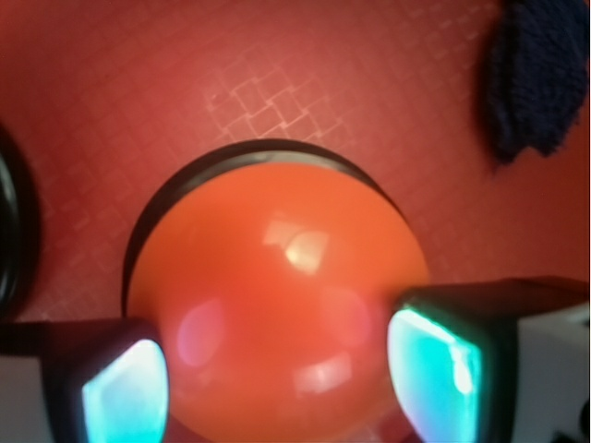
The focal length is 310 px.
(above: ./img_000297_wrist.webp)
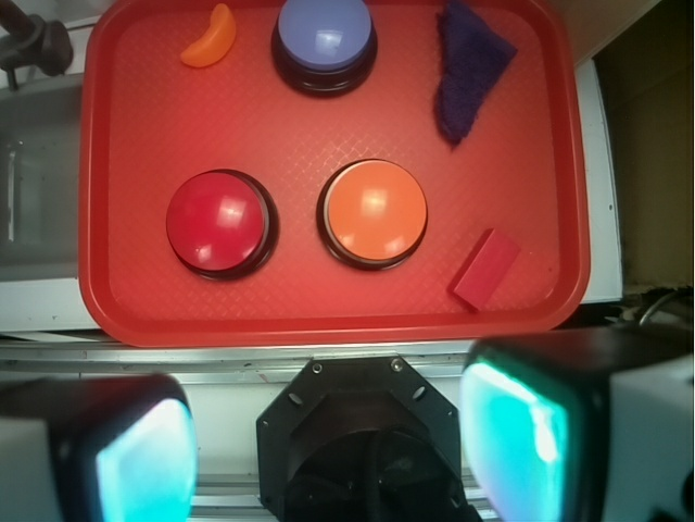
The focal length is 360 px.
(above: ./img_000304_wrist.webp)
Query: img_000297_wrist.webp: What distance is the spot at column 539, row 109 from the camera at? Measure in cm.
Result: 8.7
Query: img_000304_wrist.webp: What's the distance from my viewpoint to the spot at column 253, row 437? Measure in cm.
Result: 28.6
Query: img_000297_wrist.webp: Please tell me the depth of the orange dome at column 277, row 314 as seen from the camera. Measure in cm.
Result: 7.0
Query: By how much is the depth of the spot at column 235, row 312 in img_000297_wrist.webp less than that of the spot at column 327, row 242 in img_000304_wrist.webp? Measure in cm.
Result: 20.8
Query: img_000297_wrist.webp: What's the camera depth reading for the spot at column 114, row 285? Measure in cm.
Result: 9.5
